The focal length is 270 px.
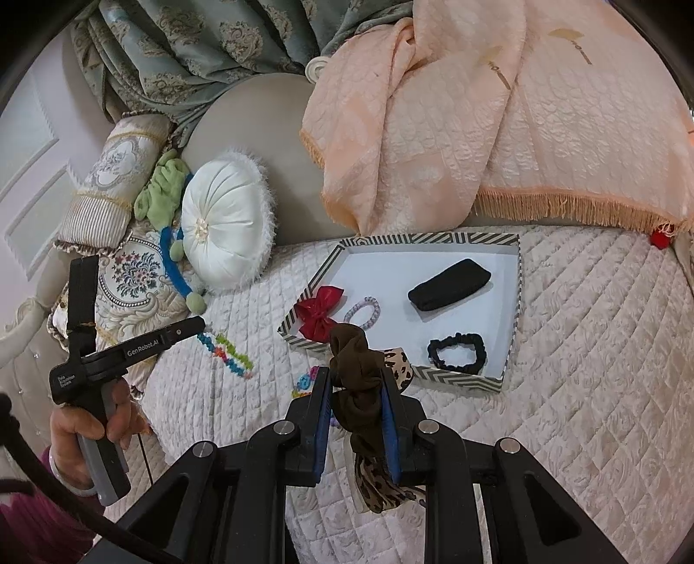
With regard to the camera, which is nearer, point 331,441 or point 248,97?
point 331,441

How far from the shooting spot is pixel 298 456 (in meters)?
0.068

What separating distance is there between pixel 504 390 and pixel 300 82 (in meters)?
0.707

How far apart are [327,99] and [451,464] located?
58.6 cm

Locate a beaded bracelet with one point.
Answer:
[223, 355]

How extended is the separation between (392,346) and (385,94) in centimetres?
41.8

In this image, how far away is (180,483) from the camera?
0.160 ft

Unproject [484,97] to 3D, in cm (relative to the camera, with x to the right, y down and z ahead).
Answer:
(19.4, -30.1, 25.7)

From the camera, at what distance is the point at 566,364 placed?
0.696ft

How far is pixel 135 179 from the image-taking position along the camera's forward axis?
640 millimetres

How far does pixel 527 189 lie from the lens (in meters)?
0.311

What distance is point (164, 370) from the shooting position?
1.952 ft

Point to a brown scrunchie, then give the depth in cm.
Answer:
[354,360], 11.8 cm

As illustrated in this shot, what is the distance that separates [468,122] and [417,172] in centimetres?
13.1

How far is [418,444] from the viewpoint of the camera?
71mm

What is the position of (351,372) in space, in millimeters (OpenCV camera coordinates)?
(1, 28, 116)

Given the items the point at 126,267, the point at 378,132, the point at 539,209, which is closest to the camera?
the point at 539,209

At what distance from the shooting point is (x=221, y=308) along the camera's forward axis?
64.8 cm

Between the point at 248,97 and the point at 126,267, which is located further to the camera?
the point at 126,267
